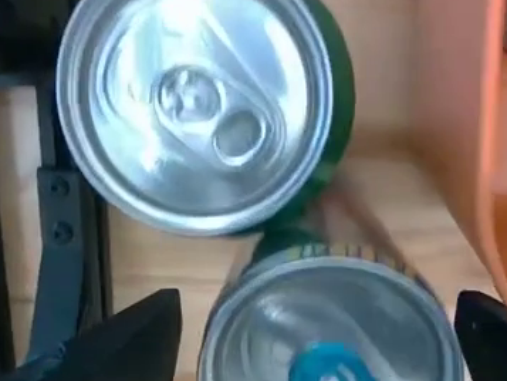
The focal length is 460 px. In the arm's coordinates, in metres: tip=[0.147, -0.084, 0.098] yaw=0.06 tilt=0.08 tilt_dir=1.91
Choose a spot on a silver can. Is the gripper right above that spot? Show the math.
Silver can: at (330, 374)
Where the gripper would land: (322, 307)
Error right in the picture ≈ 0.001 m
Error up in the picture ≈ -0.004 m
Picture right, in the arm's axes = (cos(yaw), sin(yaw)) = (cos(0.06), sin(0.06)) = (0.998, 0.060)
Picture up, in the arm's axes = (-sin(yaw), cos(yaw)) = (-0.060, 0.998)
Move = error right · picture right + error up · picture up = 0.001 · (0.998, 0.060) + (-0.004) · (-0.060, 0.998) = (0.001, -0.004) m
Goal = tip + move = (0.147, -0.084) + (0.001, -0.004) = (0.148, -0.088) m
Distance to move = √(0.001² + (-0.004)²) = 0.004 m
Lined up (within 0.02 m)? 0.004 < 0.02, so yes
